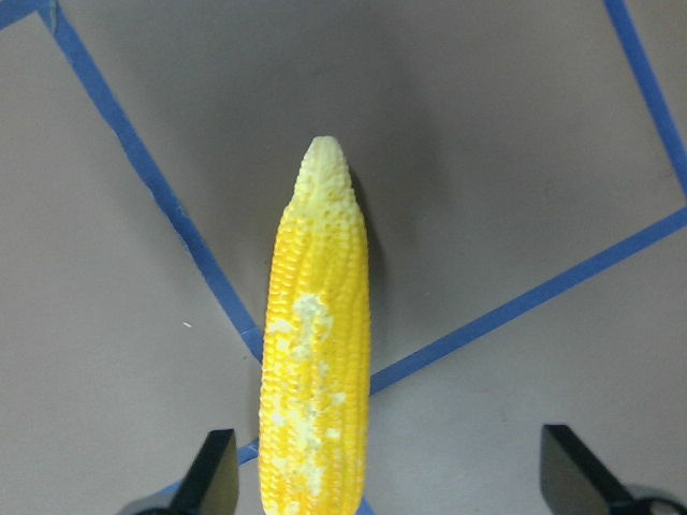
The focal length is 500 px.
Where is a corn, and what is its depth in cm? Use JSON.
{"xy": [317, 354], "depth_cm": 21.4}
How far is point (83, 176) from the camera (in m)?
0.236
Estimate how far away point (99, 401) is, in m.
0.257
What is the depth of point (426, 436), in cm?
27.5
